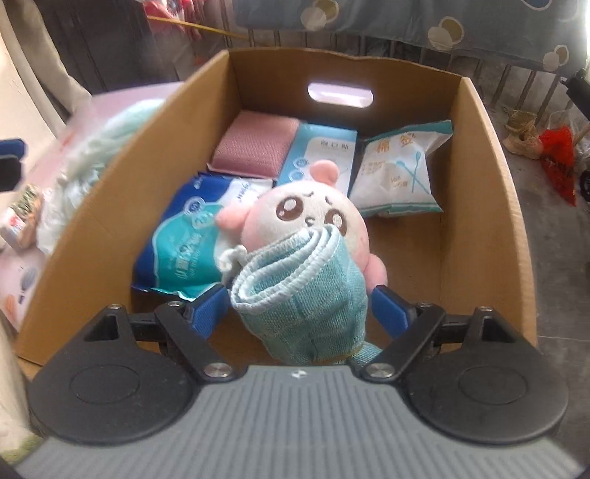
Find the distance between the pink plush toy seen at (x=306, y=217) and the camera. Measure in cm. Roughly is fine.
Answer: 18cm or so.
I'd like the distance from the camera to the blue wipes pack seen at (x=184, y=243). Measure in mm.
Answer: Maybe 213mm.
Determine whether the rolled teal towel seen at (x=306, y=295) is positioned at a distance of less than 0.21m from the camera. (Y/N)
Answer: Y.
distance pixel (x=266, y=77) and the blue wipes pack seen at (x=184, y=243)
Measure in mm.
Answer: ~224mm
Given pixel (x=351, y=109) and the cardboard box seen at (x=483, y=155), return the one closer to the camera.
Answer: The nearer one is the cardboard box seen at (x=483, y=155).
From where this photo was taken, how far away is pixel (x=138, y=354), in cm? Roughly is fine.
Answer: Roughly 6cm.
